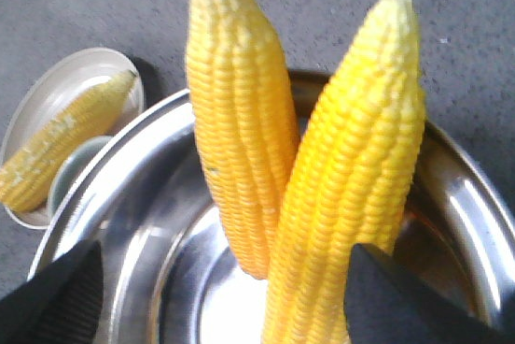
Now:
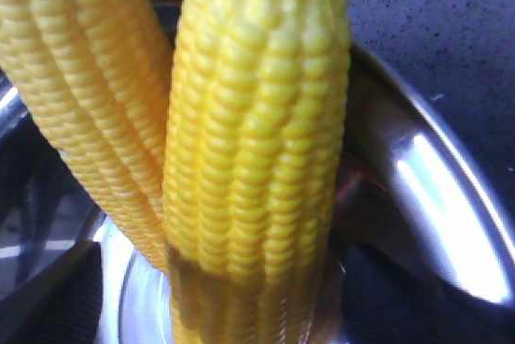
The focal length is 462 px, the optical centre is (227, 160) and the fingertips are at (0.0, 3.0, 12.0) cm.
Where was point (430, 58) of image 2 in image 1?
[470, 133]
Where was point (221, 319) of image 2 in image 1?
[316, 290]
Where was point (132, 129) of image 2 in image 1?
[267, 159]
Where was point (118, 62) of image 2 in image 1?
[271, 117]
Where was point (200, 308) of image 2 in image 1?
[301, 281]
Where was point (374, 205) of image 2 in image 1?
[421, 242]
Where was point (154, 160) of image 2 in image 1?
[274, 181]
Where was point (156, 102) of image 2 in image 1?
[284, 143]
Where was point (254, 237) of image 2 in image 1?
[352, 230]
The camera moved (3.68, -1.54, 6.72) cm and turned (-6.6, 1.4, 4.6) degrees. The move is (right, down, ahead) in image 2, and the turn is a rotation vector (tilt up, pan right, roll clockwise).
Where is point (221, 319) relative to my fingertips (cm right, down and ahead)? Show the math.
Match in image 1: (316, 290)
Lens distortion: small
With the camera's turn undone = (316, 290) rotated by (6.6, -1.4, -4.6) degrees = (310, 227)
Disparity in y = 227 - 319 = -92 px
Pixels from centre = 227 - 160 = 67 px
Depth = (focal length * move down - pixels from centre * move ahead) / disparity = (462 * (-1.54) - 67 * 6.72) / (-92) = (-711.48 - 450.24) / (-92) = -1161.72 / (-92) = 12.6 cm
Right of the camera = (x - centre x) * depth / focal length = (221 - 227) * 12.6 / 462 = -0.2 cm
Down from the camera = (y - centre y) * depth / focal length = (319 - 160) * 12.6 / 462 = 4.3 cm
From the fingertips = (right, down, depth) - fingertips = (-0.2, 4.3, 12.6) - (0.0, 3.0, 12.0) = (-0.2, 1.3, 0.6) cm
If I closed now, would that point be between the fingertips? maybe
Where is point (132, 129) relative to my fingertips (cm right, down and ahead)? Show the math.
Match in image 1: (267, 159)
Lens distortion: small
With the camera's turn undone = (267, 159) rotated by (6.6, -1.4, -4.6) degrees = (254, 103)
Disparity in x = 254 - 132 = 122 px
Pixels from centre = 254 - 227 = 27 px
Depth = (focal length * move right - pixels from centre * move ahead) / disparity = (462 * 3.68 - 27 * 6.72) / 122 = (1700.16 - 181.44) / 122 = 1518.72 / 122 = 12.4 cm
Right of the camera = (x - centre x) * depth / focal length = (132 - 227) * 12.4 / 462 = -2.5 cm
Down from the camera = (y - centre y) * depth / focal length = (129 - 160) * 12.4 / 462 = -0.8 cm
From the fingertips = (right, down, depth) - fingertips = (-2.5, -0.8, 12.4) - (0.0, 3.0, 12.0) = (-2.5, -3.8, 0.4) cm
If I closed now, would that point be between the fingertips? no
